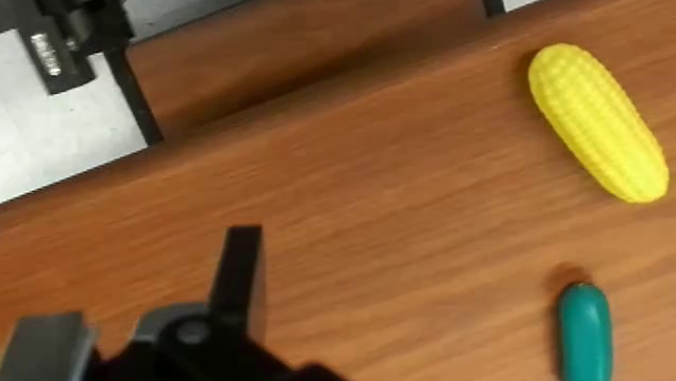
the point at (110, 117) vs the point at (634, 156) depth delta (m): 0.948
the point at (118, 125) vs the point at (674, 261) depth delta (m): 0.895
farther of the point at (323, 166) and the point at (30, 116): point at (30, 116)
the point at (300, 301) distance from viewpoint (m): 0.397
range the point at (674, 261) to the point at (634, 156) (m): 0.092
